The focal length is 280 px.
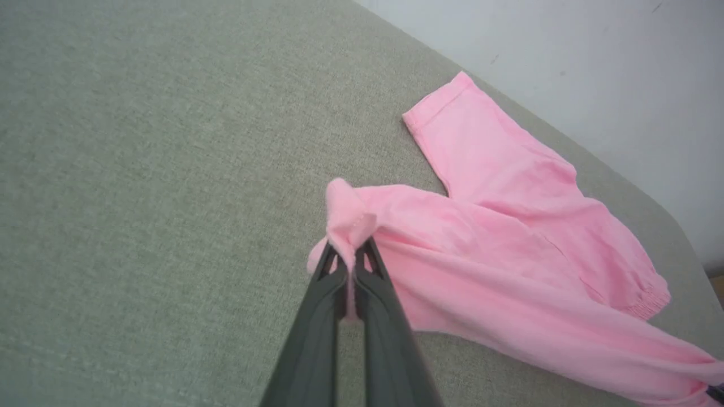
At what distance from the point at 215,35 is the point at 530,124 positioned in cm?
39.5

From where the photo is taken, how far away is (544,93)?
560 mm

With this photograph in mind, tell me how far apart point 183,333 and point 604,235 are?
0.351 m

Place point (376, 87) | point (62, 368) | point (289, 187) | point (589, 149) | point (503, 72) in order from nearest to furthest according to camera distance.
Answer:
point (62, 368) < point (289, 187) < point (376, 87) < point (503, 72) < point (589, 149)

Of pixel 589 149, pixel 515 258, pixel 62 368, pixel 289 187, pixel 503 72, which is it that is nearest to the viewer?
pixel 62 368

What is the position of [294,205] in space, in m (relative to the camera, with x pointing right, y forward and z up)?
(-0.044, 0.191, -0.006)

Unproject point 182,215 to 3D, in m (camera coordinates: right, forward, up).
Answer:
(-0.106, 0.166, -0.011)

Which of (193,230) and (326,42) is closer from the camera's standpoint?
(193,230)

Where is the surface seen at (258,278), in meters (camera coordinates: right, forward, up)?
(-0.061, 0.168, -0.050)

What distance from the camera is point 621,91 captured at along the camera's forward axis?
0.514m

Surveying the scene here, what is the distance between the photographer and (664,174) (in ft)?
2.043

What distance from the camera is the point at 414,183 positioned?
0.231 m

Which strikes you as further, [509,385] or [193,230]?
[509,385]

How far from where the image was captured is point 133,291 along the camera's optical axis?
0.475 feet

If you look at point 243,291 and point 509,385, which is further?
point 509,385

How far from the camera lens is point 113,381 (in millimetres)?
126

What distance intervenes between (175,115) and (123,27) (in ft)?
0.327

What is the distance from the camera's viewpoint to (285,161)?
20.0 cm

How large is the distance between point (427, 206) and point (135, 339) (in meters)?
0.187

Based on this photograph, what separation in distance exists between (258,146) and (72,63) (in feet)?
0.461

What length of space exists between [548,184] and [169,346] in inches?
13.16

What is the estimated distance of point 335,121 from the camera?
231mm

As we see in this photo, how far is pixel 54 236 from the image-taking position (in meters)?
0.141
